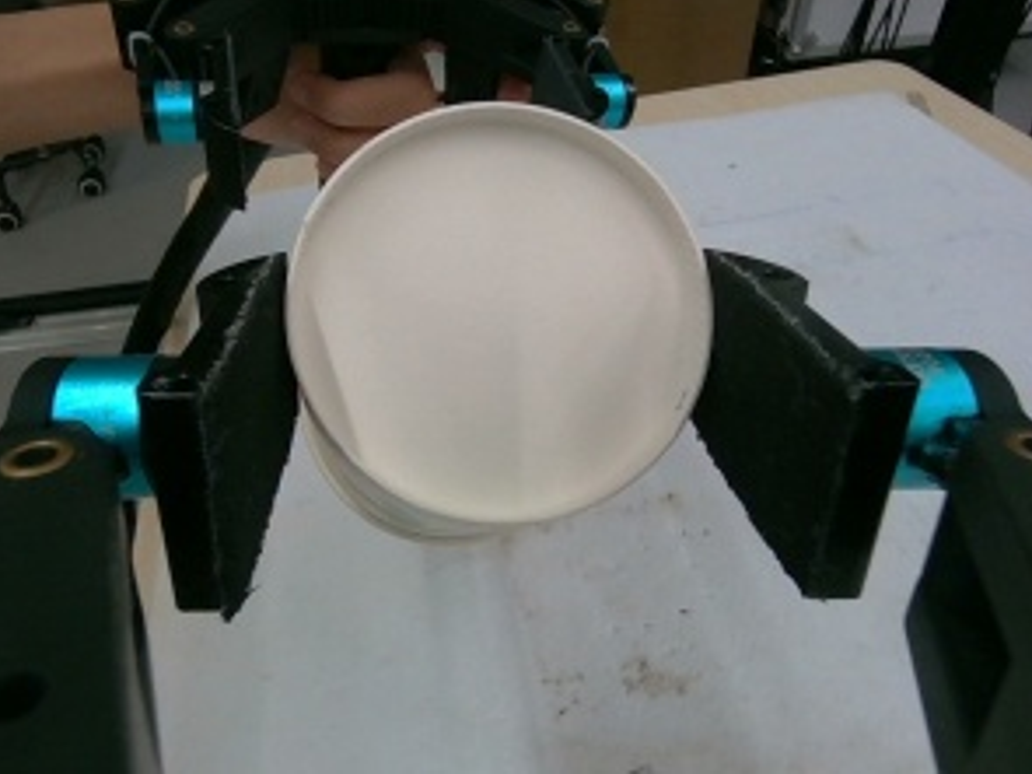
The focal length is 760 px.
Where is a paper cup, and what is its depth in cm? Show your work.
Pixel: (498, 320)
Opposite edges: (459, 106), (538, 519)
Size in pixels = sqrt((538 - 459)^2 + (519 - 106)^2) = 420 px
True size: about 5.5 cm
Distance from the camera = focal length * true size / size in pixels = 760 * 5.5 / 420 = 10.0 cm
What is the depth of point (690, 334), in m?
0.100
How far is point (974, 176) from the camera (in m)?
0.463
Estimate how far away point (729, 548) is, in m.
0.290
